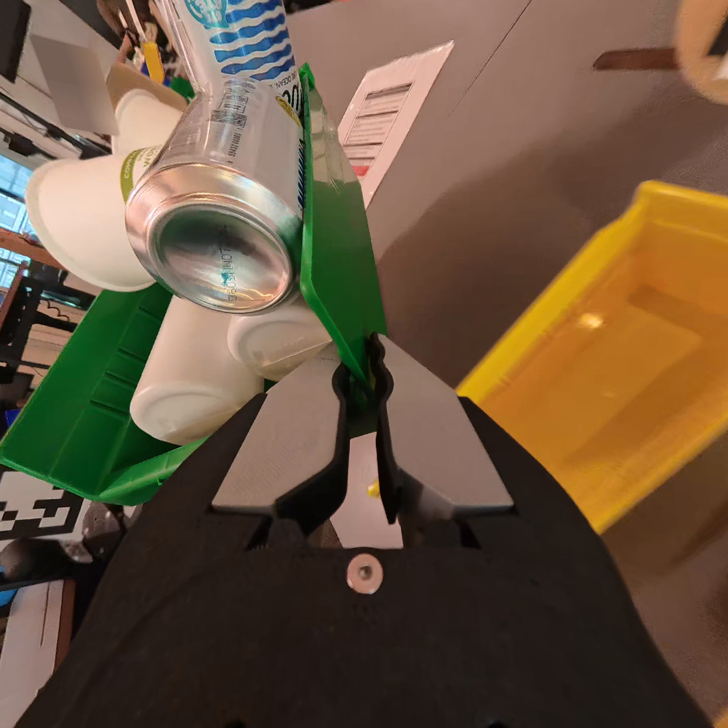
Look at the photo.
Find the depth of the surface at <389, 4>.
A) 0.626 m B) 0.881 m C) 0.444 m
A

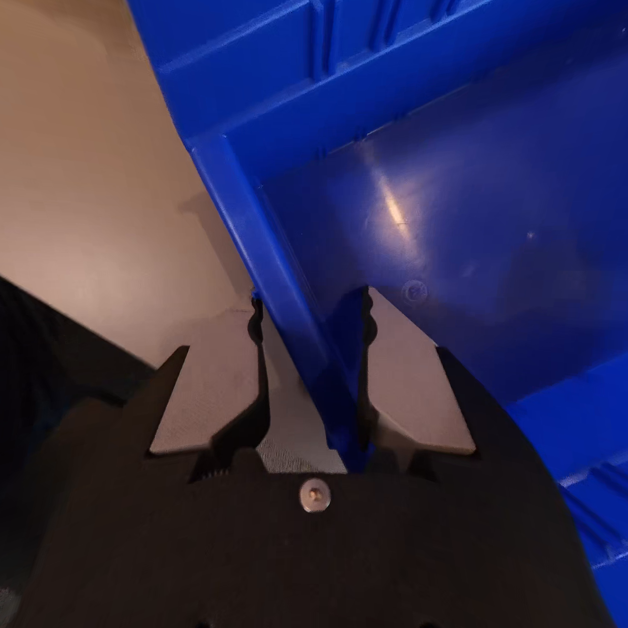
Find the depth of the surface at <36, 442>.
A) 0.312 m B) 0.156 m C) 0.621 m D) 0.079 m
A

